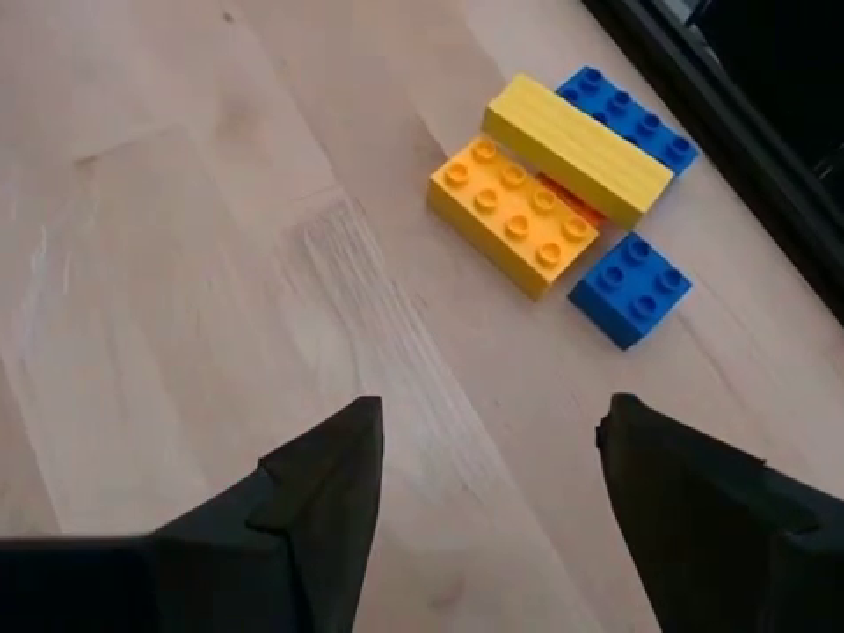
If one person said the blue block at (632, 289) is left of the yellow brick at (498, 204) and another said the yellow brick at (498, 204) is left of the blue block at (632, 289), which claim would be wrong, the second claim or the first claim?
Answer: the first claim
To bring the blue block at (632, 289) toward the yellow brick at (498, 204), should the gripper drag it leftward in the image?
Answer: yes
